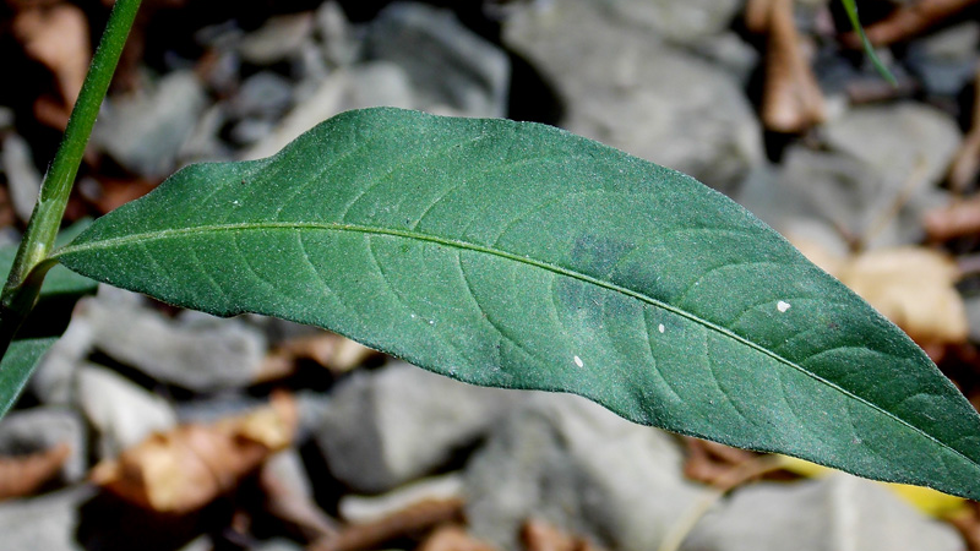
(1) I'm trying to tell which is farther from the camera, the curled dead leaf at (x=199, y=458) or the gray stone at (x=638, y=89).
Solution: gray stone
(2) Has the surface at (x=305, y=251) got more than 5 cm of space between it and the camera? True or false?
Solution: true
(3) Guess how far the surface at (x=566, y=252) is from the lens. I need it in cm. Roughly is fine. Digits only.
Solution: 7
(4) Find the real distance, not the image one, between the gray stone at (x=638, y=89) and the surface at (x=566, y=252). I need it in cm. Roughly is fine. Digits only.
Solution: 12
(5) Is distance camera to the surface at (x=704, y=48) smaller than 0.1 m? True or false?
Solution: false
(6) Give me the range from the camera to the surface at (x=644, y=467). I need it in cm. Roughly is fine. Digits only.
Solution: 15
